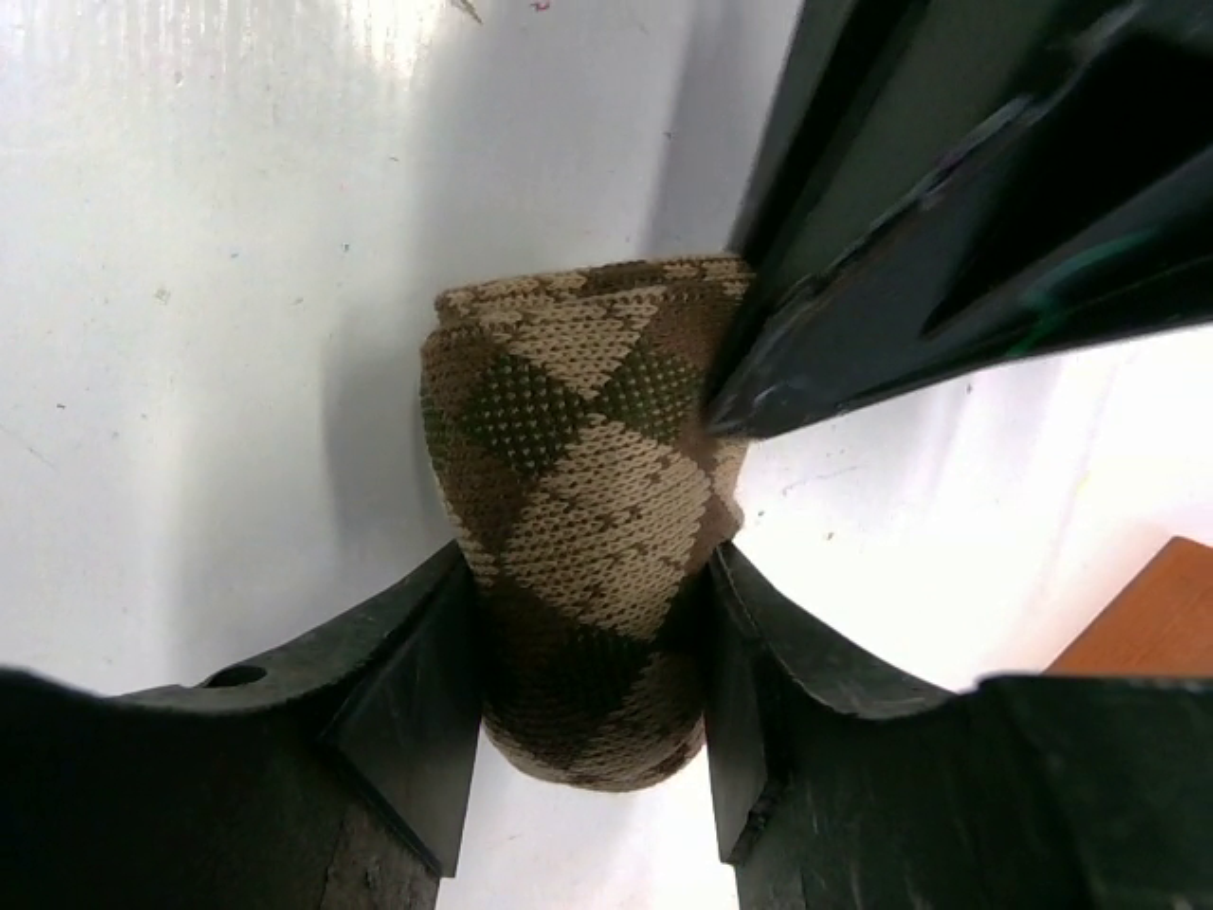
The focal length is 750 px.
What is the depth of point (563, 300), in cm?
10.3
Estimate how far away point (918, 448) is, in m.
0.24
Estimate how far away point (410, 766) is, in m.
0.09
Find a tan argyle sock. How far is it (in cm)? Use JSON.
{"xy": [577, 512], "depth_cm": 10.6}
